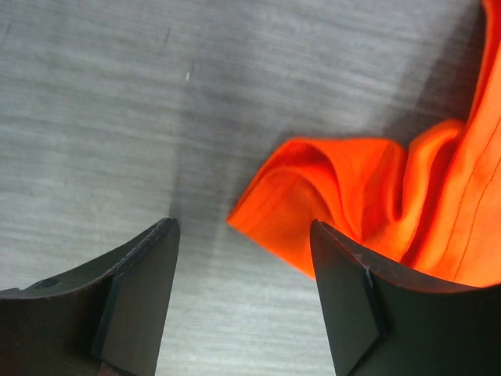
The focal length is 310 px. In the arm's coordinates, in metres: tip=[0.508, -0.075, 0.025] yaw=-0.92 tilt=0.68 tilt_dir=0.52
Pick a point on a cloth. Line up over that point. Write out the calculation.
Cloth: pixel (421, 205)
Spot straight below the gripper: (243, 224)
Gap right in the picture ≈ 0.076 m
Gap up in the picture ≈ 0.015 m
Picture right, in the arm's axes = (cos(yaw), sin(yaw)) = (cos(-0.92), sin(-0.92)) = (0.606, -0.796)
Picture up, in the arm's axes = (-sin(yaw), cos(yaw)) = (0.796, 0.606)
Move = gap right * picture right + gap up * picture up = 0.076 * (0.606, -0.796) + 0.015 * (0.796, 0.606) = (0.058, -0.051) m
Goal = tip + move = (0.508, -0.075) + (0.058, -0.051) = (0.566, -0.126) m
Length of the move = sqrt(0.058^2 + (-0.051)^2) = 0.077 m
Lined up before the move (within 0.02 m)? 0.077 >= 0.02, so no
